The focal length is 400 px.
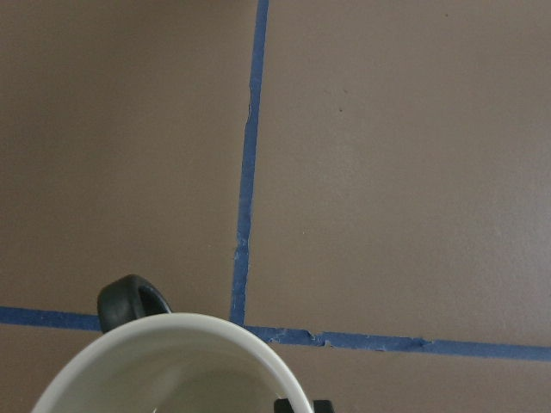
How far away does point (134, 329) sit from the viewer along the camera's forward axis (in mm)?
149

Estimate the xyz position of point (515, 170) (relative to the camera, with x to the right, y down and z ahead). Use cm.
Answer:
(18.5, -2.9, 30.8)

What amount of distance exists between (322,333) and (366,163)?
0.427 ft

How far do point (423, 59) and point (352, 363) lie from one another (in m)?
0.255

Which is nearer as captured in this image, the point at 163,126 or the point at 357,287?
the point at 357,287

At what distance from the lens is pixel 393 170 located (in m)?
0.303

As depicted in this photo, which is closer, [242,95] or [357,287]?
[357,287]

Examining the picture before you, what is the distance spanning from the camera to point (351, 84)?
0.330 m

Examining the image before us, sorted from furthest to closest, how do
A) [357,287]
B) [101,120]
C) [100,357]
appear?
[101,120]
[357,287]
[100,357]

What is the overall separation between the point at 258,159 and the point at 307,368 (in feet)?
0.493

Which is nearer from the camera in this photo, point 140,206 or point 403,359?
point 403,359

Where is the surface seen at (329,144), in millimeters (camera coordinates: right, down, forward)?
(42, -50, 309)

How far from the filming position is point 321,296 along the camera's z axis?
267 mm

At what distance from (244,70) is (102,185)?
0.145 m

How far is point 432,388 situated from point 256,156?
0.197 metres

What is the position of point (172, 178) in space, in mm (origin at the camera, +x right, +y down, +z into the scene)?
(-75, -22, 293)

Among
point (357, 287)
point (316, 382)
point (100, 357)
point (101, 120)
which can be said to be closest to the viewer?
point (100, 357)

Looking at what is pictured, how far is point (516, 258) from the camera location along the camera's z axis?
28.2 cm

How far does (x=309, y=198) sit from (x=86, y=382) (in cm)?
18.6

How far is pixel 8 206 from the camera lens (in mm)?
280

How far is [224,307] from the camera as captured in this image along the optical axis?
10.32 inches

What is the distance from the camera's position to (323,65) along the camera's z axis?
0.335 meters

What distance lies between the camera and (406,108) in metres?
0.323
